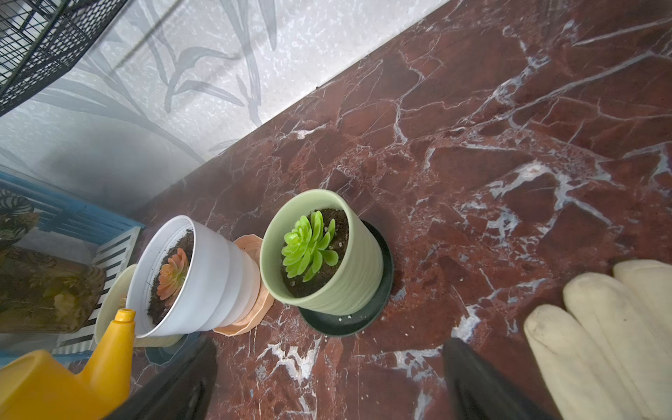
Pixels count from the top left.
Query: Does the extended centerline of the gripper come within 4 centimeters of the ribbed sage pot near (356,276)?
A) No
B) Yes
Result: A
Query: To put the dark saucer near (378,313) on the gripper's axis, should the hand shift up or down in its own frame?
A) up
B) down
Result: B
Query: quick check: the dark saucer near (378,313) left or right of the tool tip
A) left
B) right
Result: B
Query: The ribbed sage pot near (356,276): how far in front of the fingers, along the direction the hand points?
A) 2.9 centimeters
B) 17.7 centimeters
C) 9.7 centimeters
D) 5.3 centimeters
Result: C
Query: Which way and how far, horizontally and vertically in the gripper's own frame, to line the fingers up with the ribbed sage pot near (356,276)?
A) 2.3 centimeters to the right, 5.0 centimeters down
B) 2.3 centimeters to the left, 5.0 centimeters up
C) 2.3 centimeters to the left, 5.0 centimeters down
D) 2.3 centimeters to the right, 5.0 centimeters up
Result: A
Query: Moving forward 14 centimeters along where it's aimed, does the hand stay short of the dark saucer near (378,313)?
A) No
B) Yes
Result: A
